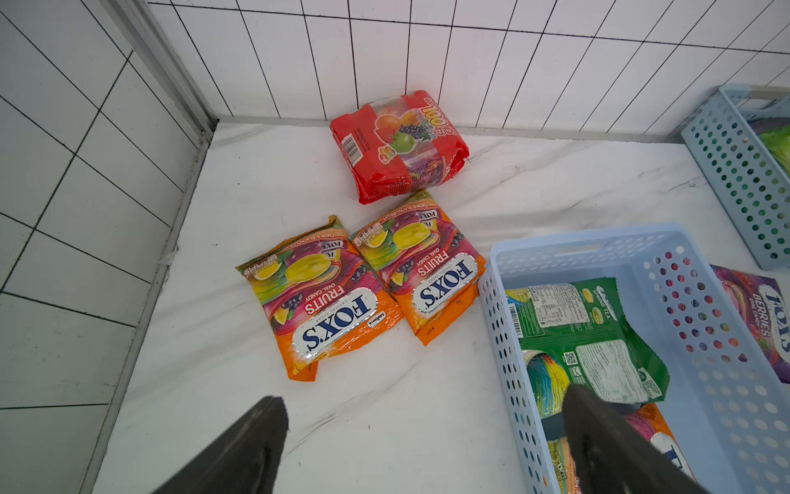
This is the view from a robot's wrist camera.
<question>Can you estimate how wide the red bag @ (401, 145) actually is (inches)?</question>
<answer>The span of the red bag @ (401, 145) from edge to edge is 6.0 inches.</answer>
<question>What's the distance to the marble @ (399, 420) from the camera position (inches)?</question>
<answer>The camera sees the marble @ (399, 420) at a depth of 11.7 inches.</answer>
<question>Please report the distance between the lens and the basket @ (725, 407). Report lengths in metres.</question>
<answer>The depth of the basket @ (725, 407) is 0.296 metres.</answer>
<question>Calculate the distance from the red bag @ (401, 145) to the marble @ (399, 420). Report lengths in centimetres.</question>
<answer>The red bag @ (401, 145) and the marble @ (399, 420) sit about 31.2 centimetres from each other.</answer>
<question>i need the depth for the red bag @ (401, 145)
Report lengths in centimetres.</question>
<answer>The estimated depth of the red bag @ (401, 145) from the camera is 37.3 centimetres.</answer>
